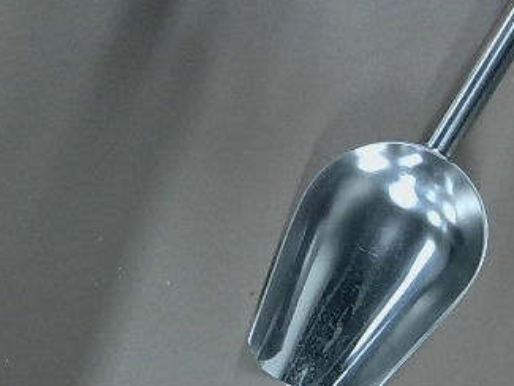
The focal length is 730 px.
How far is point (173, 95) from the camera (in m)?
0.40
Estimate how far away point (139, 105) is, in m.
0.40
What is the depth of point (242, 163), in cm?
40.1
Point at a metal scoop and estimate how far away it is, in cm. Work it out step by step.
Location: (381, 250)
Edges: (343, 153), (486, 225)
Size in the image = sqrt((486 - 343)^2 + (225 - 153)^2) = 160 px
Real size: about 8.0 cm
Depth = focal length * real size / size in the image = 730 * 8.0 / 160 = 36.5 cm
